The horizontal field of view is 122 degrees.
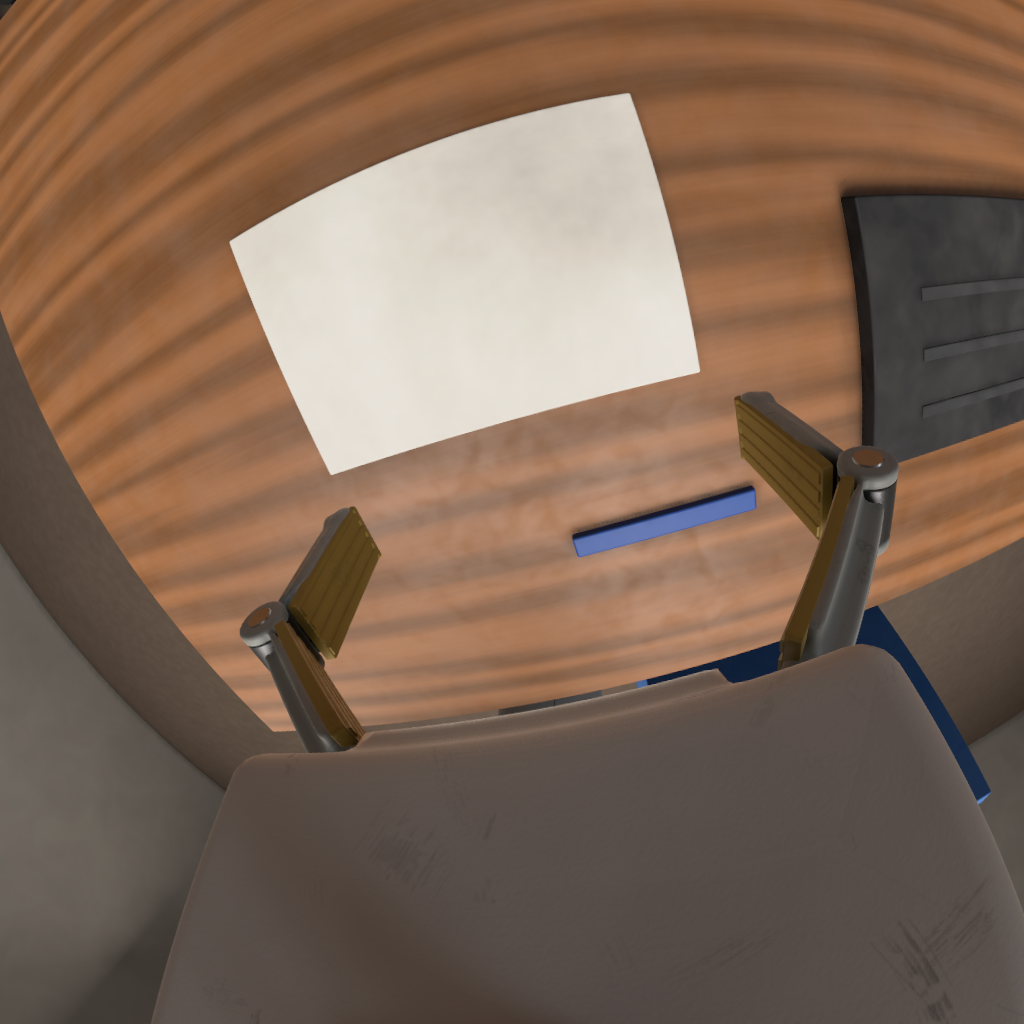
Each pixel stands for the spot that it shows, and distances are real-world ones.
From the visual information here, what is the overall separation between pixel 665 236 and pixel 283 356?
24.9 cm

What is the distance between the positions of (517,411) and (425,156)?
0.550ft

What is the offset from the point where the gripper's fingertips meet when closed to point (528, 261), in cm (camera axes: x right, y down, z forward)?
(-0.3, -13.1, 7.8)

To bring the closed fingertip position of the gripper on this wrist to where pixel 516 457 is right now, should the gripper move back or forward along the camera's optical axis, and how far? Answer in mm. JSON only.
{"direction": "forward", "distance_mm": 146}

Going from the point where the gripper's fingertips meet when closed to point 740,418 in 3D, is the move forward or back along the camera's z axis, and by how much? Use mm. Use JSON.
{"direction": "back", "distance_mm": 19}

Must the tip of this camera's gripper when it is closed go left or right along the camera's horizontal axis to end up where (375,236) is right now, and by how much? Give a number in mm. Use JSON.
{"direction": "left", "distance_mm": 92}

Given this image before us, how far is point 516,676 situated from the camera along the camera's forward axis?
0.432 meters

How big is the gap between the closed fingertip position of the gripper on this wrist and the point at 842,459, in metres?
0.100

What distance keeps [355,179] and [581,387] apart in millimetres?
189

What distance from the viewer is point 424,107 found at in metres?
0.202

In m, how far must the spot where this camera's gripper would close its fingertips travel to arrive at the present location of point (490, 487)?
0.160

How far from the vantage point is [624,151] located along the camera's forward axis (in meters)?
0.212

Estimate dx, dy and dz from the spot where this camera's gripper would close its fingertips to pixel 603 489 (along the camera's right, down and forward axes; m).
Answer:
(0.051, -0.004, 0.156)

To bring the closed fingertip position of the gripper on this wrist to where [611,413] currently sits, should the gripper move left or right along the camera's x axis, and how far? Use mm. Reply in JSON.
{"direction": "right", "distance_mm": 52}

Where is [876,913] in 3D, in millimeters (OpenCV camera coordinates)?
(30, 33, 21)

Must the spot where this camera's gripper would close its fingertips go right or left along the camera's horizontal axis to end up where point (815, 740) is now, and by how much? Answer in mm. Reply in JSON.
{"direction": "right", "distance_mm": 18}

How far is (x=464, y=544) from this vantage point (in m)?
0.355

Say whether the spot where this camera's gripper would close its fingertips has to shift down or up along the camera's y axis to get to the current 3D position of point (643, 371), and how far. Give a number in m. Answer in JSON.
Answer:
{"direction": "up", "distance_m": 0.075}

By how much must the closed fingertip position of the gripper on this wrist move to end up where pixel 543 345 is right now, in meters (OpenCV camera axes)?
(0.007, -0.087, 0.104)

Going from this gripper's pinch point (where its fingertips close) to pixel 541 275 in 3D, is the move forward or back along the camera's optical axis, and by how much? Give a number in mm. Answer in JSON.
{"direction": "forward", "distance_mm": 82}
